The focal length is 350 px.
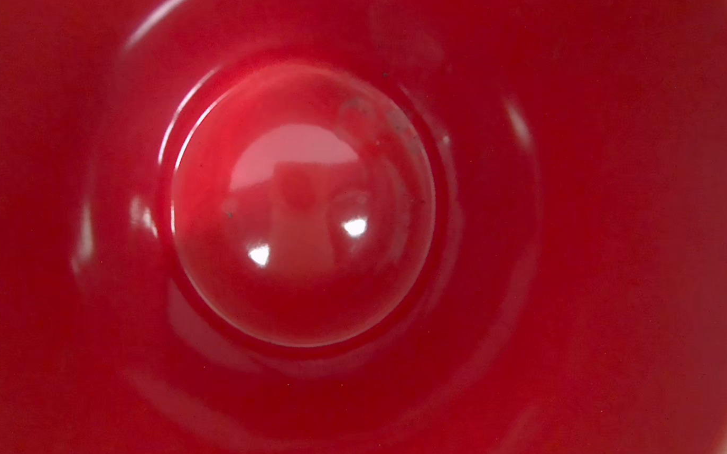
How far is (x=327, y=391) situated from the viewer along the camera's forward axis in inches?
3.20

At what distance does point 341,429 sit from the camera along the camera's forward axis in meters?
0.083

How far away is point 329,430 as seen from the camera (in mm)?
86

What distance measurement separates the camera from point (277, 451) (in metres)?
0.072

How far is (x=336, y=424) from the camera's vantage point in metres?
0.086
